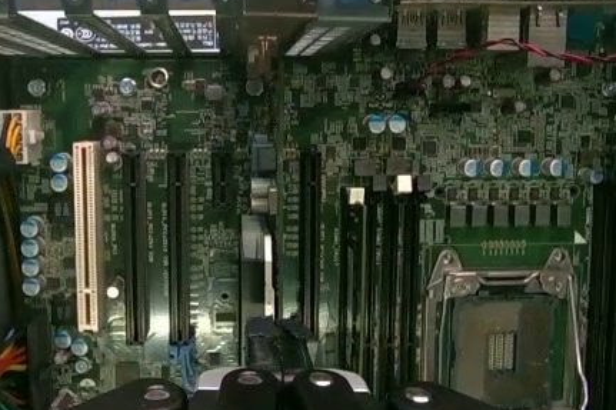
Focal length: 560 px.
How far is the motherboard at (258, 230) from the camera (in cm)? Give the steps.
Actual size ~ 27.3 cm
Edge pixels: (21, 234), (594, 225)
Size in pixels = sqrt((594 - 21)**2 + (234 - 225)**2) = 573 px
Depth = focal length * actual size / size in pixels = 560 * 27.3 / 573 = 26.7 cm
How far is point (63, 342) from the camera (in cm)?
25.9
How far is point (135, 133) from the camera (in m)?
0.261
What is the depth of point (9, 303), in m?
0.264
